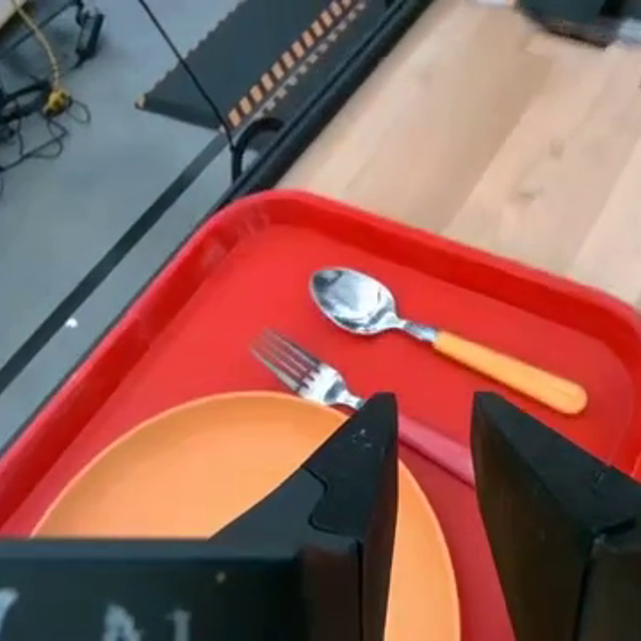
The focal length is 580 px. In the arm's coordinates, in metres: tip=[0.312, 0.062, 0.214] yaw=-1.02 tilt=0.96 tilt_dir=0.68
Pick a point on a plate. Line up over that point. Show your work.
Plate: at (186, 472)
Where the gripper would land: (485, 610)
Error right in the image: about -0.173 m
Error up in the image: about 0.078 m
Image right, in the arm's axes = (cos(yaw), sin(yaw)) = (cos(-1.02), sin(-1.02)) = (0.523, -0.852)
Image up, in the arm's axes = (-sin(yaw), cos(yaw)) = (0.852, 0.523)
Move = error right * image right + error up * image up = -0.173 * (0.523, -0.852) + 0.078 * (0.852, 0.523) = (-0.024, 0.188) m
New position = tip + move = (0.312, 0.062) + (-0.024, 0.188) = (0.288, 0.250) m
Distance to move = sqrt((-0.024)^2 + 0.188^2) = 0.190 m
Lined up before the move (within 0.02 m)? 0.190 >= 0.02, so no
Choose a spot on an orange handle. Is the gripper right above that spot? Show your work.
Orange handle: at (552, 390)
Where the gripper would land: (485, 610)
Error right in the image: about 0.051 m
Error up in the image: about 0.115 m
Image right, in the arm's axes = (cos(yaw), sin(yaw)) = (cos(-1.02), sin(-1.02)) = (0.523, -0.852)
Image up, in the arm's axes = (-sin(yaw), cos(yaw)) = (0.852, 0.523)
Move = error right * image right + error up * image up = 0.051 * (0.523, -0.852) + 0.115 * (0.852, 0.523) = (0.125, 0.017) m
New position = tip + move = (0.312, 0.062) + (0.125, 0.017) = (0.437, 0.079) m
Distance to move = sqrt(0.125^2 + 0.017^2) = 0.126 m
Lined up (within 0.02 m)? 0.126 >= 0.02, so no
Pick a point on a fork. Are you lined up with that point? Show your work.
Fork: at (312, 380)
Where the gripper would land: (485, 610)
Error right in the image: about -0.100 m
Error up in the image: about 0.140 m
Image right, in the arm's axes = (cos(yaw), sin(yaw)) = (cos(-1.02), sin(-1.02)) = (0.523, -0.852)
Image up, in the arm's axes = (-sin(yaw), cos(yaw)) = (0.852, 0.523)
Move = error right * image right + error up * image up = -0.100 * (0.523, -0.852) + 0.140 * (0.852, 0.523) = (0.067, 0.158) m
New position = tip + move = (0.312, 0.062) + (0.067, 0.158) = (0.379, 0.220) m
Distance to move = sqrt(0.067^2 + 0.158^2) = 0.172 m
Lined up (within 0.02 m)? 0.172 >= 0.02, so no
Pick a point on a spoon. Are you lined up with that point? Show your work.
Spoon: at (351, 296)
Where the gripper would land: (485, 610)
Error right in the image: about -0.072 m
Error up in the image: about 0.197 m
Image right, in the arm's axes = (cos(yaw), sin(yaw)) = (cos(-1.02), sin(-1.02)) = (0.523, -0.852)
Image up, in the arm's axes = (-sin(yaw), cos(yaw)) = (0.852, 0.523)
Move = error right * image right + error up * image up = -0.072 * (0.523, -0.852) + 0.197 * (0.852, 0.523) = (0.130, 0.164) m
New position = tip + move = (0.312, 0.062) + (0.130, 0.164) = (0.442, 0.226) m
Distance to move = sqrt(0.130^2 + 0.164^2) = 0.209 m
Lined up (within 0.02 m)? 0.209 >= 0.02, so no
